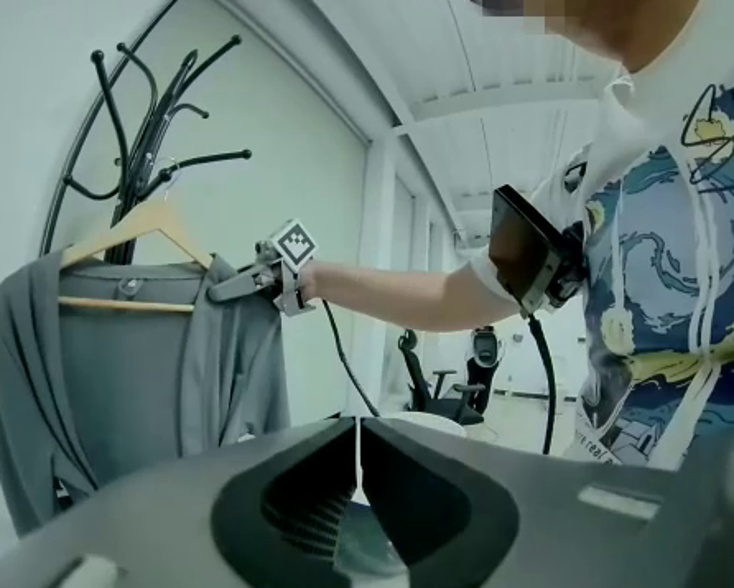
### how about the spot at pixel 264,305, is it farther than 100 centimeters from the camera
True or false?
false

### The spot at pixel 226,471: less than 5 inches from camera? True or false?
true

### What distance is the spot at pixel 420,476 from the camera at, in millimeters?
65 millimeters

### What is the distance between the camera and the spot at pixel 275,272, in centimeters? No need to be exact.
38 centimeters

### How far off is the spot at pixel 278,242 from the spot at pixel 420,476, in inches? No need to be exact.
15 inches

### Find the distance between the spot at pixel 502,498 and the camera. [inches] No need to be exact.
2 inches

